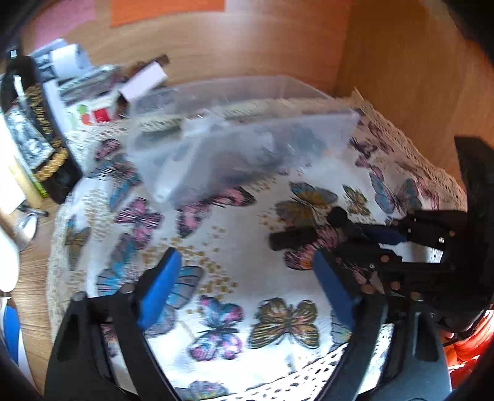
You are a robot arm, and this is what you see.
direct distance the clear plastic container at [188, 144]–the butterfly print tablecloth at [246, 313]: 128 mm
